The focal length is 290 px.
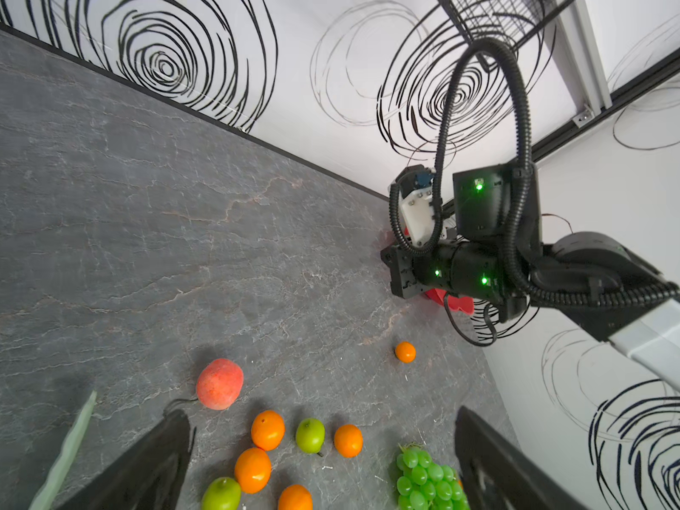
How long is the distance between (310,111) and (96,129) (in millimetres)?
324

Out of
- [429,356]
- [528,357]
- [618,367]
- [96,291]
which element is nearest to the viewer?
[96,291]

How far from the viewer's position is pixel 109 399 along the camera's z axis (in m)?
0.223

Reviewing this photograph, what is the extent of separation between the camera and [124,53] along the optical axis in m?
0.371

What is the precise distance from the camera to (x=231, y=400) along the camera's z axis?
25.5cm

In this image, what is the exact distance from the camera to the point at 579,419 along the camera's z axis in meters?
0.627

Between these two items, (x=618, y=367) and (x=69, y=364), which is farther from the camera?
(x=618, y=367)

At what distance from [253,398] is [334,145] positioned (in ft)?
1.538

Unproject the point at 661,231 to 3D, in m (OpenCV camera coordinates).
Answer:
(0.615, -0.042, 0.585)

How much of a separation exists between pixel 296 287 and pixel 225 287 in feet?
0.336

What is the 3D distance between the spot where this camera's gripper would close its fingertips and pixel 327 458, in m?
0.291

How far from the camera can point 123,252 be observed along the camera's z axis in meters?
0.277

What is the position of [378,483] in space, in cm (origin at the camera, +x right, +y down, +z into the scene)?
(4.9, 27.1, 36.2)

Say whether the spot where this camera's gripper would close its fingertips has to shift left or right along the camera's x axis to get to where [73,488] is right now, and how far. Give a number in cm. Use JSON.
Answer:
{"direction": "left", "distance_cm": 18.3}

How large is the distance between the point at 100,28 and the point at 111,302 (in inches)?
13.16

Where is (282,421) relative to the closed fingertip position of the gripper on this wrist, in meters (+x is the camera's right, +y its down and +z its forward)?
(-0.053, 0.108, 0.195)

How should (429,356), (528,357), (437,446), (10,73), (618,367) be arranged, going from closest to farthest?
1. (10,73)
2. (437,446)
3. (429,356)
4. (618,367)
5. (528,357)

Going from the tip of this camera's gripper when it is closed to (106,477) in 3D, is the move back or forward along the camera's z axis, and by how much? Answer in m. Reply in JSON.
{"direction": "back", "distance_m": 0.031}

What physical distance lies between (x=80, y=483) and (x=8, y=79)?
14.26 inches

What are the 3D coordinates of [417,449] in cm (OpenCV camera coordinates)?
(10.1, 23.9, 37.9)

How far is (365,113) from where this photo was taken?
55.3 cm

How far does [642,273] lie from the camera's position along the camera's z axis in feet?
0.716

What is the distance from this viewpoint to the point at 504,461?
7.0cm

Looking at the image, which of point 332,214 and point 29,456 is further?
point 332,214

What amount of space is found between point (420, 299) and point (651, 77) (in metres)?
0.616

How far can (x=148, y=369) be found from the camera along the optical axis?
0.249m
